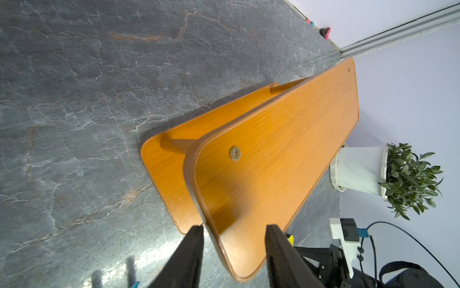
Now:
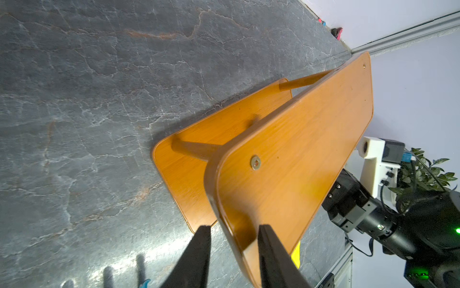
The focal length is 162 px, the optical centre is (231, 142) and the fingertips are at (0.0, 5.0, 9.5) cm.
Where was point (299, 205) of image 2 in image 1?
[282, 198]
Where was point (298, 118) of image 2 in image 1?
[278, 116]
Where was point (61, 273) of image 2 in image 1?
[46, 279]
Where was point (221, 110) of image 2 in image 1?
[211, 111]
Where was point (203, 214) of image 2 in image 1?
[192, 213]
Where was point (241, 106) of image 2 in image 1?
[232, 107]
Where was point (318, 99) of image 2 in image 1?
[300, 98]
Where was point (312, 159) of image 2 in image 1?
[294, 156]
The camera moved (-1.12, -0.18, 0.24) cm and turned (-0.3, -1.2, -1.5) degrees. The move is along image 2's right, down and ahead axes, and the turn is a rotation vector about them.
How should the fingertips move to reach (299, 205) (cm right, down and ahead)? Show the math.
Match in image 1: (282, 198)
Lens distortion: small
With the camera's turn undone = (282, 198) rotated by (0.3, 1.2, 1.5) degrees = (284, 199)
Parallax in x = 284 − 299 = -15 px
Pixels from centre = 284 − 231 = 53 px
Depth = (focal length × move right − pixels from centre × move ahead) ÷ parallax = (162 × (-1.12) − 53 × 0.24) ÷ (-15) = (-181.44 − 12.72) ÷ (-15) = -194.16 ÷ (-15) = 12.9 cm
Right of the camera ≈ 5.4 cm
Down from the camera ≈ 4.7 cm
Offset = (right, down, depth) − fingertips = (5.4, 4.7, 12.9) − (0.0, 5.0, 9.5) = (5.4, -0.3, 3.4) cm
If I closed now, would that point be between the fingertips? no
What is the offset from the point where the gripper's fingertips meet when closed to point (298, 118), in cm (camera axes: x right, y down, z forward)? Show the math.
Match in image 1: (278, 116)
Lens distortion: small
With the camera's turn undone = (278, 116) rotated by (0.3, 1.2, 1.5) degrees = (282, 116)
Parallax in x = 282 − 298 = -16 px
Pixels from centre = 282 − 231 = 51 px
Depth = (focal length × move right − pixels from centre × move ahead) ÷ parallax = (162 × (-1.12) − 51 × 0.24) ÷ (-16) = (-181.44 − 12.24) ÷ (-16) = -193.68 ÷ (-16) = 12.1 cm
Right of the camera = (x − centre x) × depth ÷ focal length = (298 − 231) × 12.1 ÷ 162 = 5.0 cm
Down from the camera = (y − centre y) × depth ÷ focal length = (118 − 142) × 12.1 ÷ 162 = -1.8 cm
Offset = (right, down, depth) − fingertips = (5.0, -1.8, 12.1) − (0.0, 5.0, 9.5) = (5.0, -6.8, 2.6) cm
If I closed now, would that point be between the fingertips? no
